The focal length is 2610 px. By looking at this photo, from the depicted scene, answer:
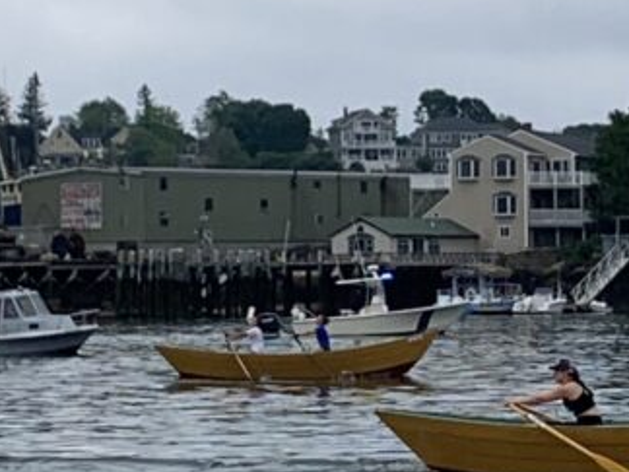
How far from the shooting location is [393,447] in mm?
43338

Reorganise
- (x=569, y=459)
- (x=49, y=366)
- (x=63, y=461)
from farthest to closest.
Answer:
(x=49, y=366)
(x=63, y=461)
(x=569, y=459)

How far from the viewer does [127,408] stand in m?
56.9

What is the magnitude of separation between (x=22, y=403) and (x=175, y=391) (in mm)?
5679

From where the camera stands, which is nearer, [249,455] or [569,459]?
[569,459]

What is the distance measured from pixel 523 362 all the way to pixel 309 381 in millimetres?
15250

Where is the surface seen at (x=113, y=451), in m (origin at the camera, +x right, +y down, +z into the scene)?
(-3.40, 3.65, 44.40)

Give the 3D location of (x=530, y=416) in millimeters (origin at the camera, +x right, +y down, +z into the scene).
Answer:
(2960, 2472, 35585)

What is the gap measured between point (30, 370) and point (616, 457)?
42.3m

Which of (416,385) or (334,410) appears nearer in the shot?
(334,410)

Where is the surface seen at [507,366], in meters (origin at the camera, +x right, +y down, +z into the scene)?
(5.69, 3.84, 76.69)

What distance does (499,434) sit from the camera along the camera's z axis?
3586 cm

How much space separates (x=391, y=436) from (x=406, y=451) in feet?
14.2

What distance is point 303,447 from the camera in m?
44.4

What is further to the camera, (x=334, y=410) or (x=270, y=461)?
(x=334, y=410)

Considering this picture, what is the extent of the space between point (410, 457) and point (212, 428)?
33.4ft

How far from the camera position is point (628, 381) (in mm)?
65931

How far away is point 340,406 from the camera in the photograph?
55.7 meters

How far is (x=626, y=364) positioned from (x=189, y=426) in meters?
28.2

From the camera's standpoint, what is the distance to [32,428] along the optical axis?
50.7m

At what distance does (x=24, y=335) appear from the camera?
7963 cm

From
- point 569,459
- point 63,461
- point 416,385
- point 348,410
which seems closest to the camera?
point 569,459

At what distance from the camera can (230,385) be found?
66015 millimetres
